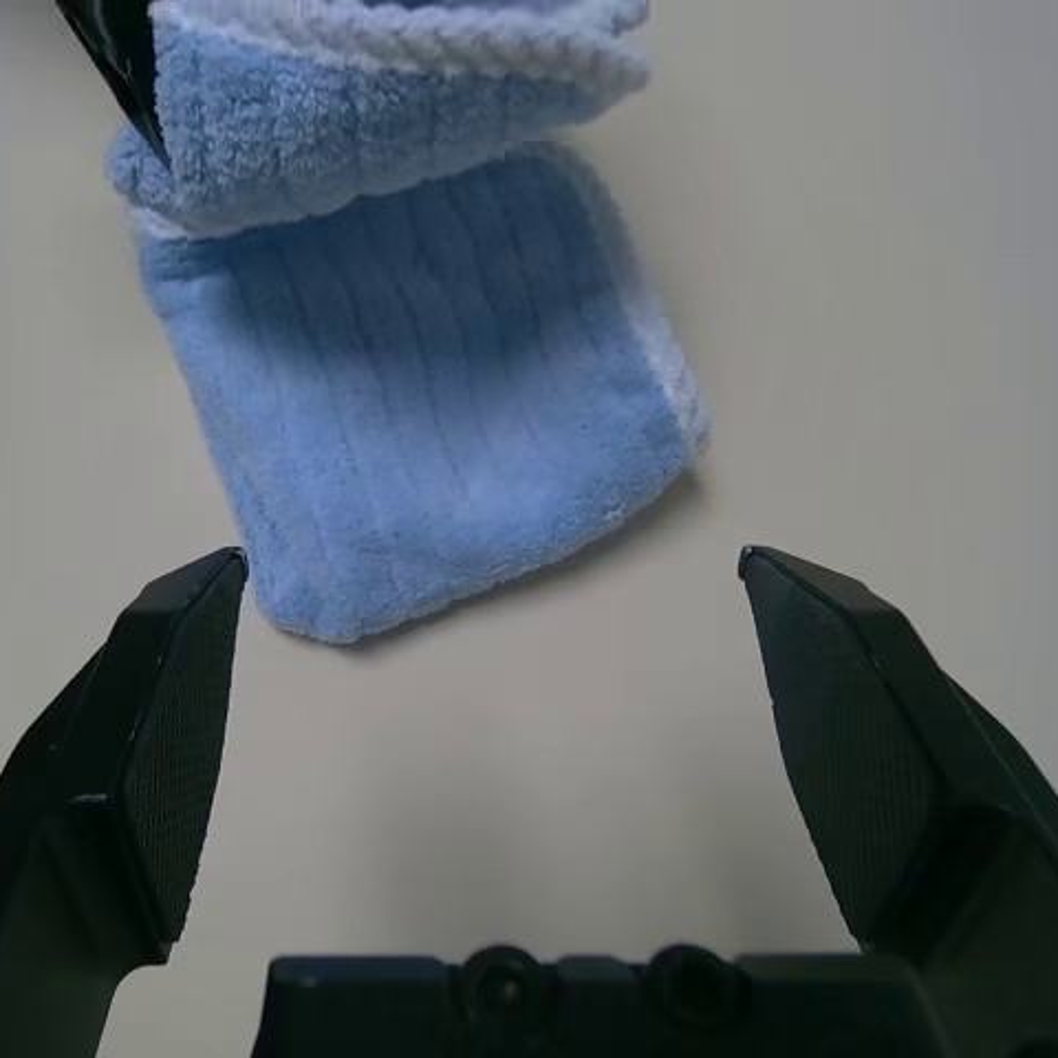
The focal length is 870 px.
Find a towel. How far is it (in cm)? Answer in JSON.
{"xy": [411, 419], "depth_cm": 24.3}
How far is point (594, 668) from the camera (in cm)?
25.5
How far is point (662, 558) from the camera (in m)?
0.260
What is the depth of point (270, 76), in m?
0.169
